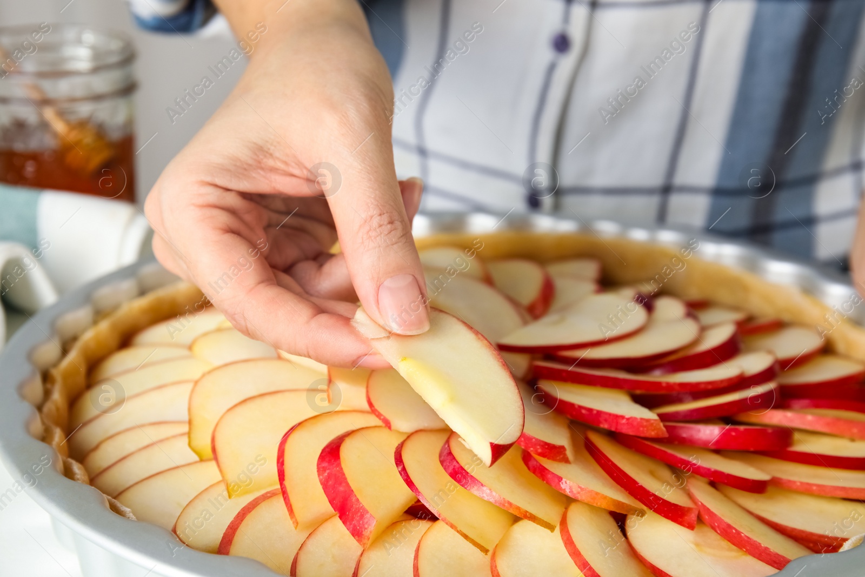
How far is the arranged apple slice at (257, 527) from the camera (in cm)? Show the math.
Edge pixels: (278, 489), (247, 557)
Actual size ≈ 2.1 cm
Size in pixels = √((278 - 247)² + (557 - 489)²) = 75 px
Focal length ≈ 1600 px
Distance = focal length × actual size / size in pixels = 1600 × 2.1 / 75 = 44.8 cm
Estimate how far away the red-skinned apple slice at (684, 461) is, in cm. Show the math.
Edge pixels: (619, 433), (767, 486)
Actual size ≈ 4.7 cm
Size in pixels = √((767 - 619)² + (486 - 433)²) = 157 px
Distance = focal length × actual size / size in pixels = 1600 × 4.7 / 157 = 47.9 cm
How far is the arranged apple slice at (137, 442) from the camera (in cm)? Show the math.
Edge pixels: (85, 469), (185, 422)
Actual size ≈ 3.4 cm
Size in pixels = √((185 - 85)² + (469 - 422)²) = 110 px
Distance = focal length × actual size / size in pixels = 1600 × 3.4 / 110 = 49.5 cm
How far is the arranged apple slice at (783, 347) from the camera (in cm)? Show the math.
Edge pixels: (745, 350), (818, 331)
Actual size ≈ 2.6 cm
Size in pixels = √((818 - 745)² + (350 - 331)²) = 75 px
Distance = focal length × actual size / size in pixels = 1600 × 2.6 / 75 = 55.5 cm
